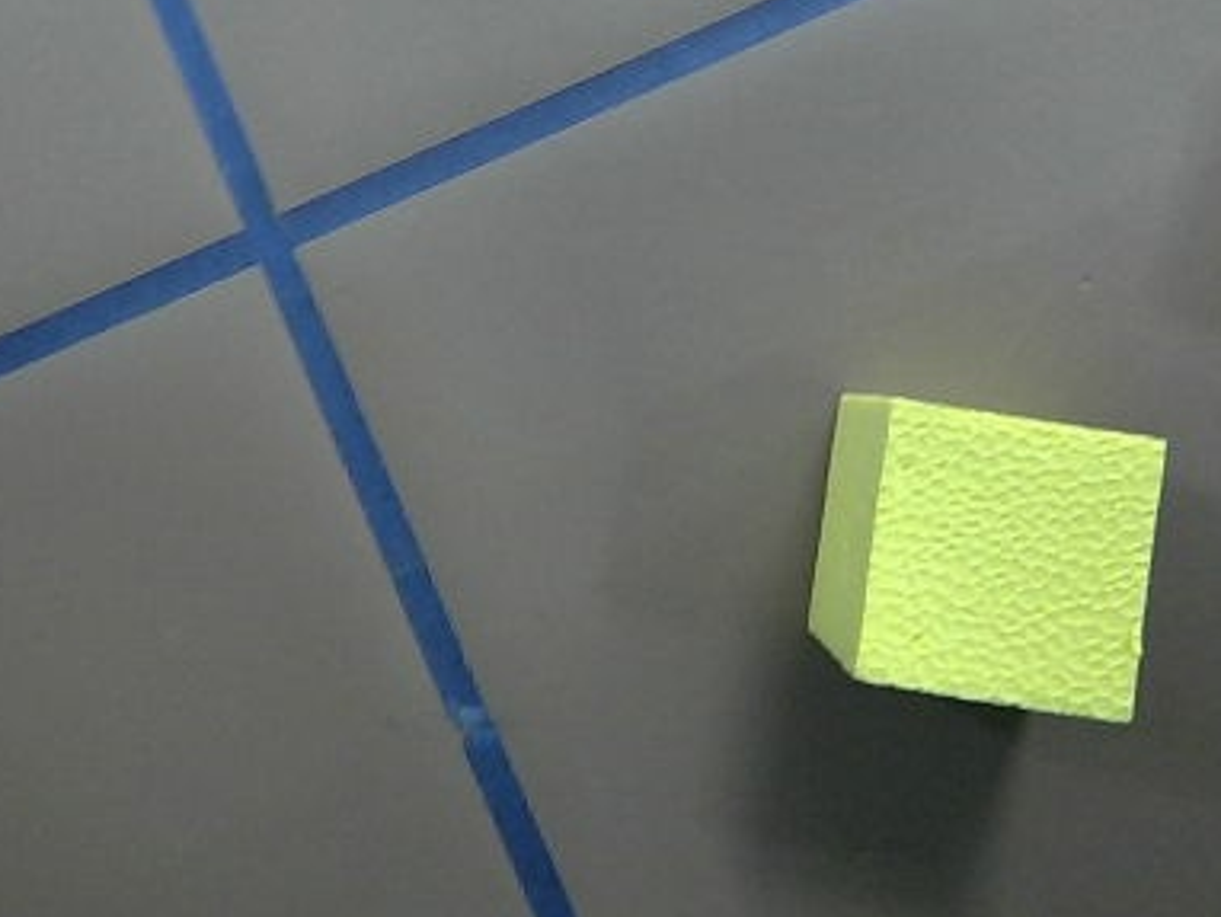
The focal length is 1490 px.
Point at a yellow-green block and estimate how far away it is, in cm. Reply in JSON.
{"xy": [982, 551], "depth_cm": 31.9}
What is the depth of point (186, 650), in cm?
38.0
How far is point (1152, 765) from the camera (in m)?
0.374
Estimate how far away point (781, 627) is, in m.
0.378
